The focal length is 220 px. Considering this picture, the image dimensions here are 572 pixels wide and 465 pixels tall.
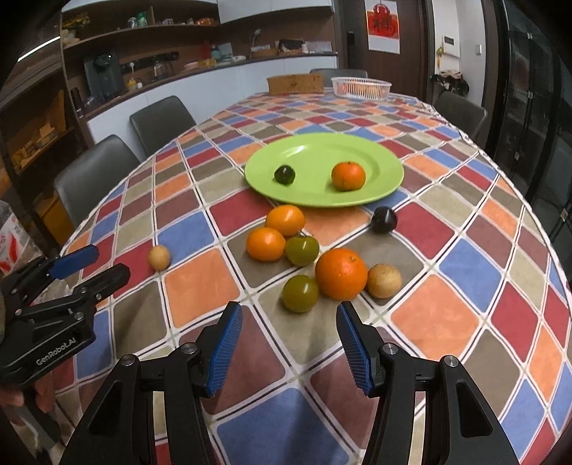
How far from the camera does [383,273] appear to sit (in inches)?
5.93

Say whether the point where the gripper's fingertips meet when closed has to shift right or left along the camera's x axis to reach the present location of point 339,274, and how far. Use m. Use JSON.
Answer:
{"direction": "right", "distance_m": 0.033}

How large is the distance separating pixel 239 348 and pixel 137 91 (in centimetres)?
129.5

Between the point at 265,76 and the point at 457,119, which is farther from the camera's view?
the point at 265,76

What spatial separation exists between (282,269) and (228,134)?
0.435 metres

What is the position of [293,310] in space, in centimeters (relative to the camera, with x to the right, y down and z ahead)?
(0.3, 4.7, 15.8)

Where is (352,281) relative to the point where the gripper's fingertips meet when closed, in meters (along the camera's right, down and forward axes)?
(0.042, -0.012, 0.017)

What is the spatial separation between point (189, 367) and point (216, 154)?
41.4 cm

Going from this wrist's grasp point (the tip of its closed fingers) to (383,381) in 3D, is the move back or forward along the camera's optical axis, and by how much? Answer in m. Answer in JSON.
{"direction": "back", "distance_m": 0.065}

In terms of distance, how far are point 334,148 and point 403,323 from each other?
0.294 m

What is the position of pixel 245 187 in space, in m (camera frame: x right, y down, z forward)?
(-0.060, -0.080, 0.291)

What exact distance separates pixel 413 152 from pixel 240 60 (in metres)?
2.084

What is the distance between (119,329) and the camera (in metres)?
0.159

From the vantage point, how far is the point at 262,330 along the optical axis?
0.156 m

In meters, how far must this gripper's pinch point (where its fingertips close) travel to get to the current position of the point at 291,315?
0.036

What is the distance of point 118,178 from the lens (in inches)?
25.47

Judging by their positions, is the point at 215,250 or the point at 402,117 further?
the point at 402,117

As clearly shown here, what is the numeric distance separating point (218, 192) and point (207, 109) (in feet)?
4.743

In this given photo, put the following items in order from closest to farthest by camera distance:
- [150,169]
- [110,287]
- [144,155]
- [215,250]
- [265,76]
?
[110,287] → [215,250] → [150,169] → [144,155] → [265,76]

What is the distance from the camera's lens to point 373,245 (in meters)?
0.200

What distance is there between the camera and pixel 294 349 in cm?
14.4

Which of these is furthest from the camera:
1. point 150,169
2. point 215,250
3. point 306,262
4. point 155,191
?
point 150,169

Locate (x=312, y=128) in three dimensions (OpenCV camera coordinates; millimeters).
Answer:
(52, -260, 438)

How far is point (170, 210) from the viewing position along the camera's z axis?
28.0cm

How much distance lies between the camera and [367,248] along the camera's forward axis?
19.8 cm

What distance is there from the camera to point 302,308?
15.2 cm

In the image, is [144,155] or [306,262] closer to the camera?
[306,262]
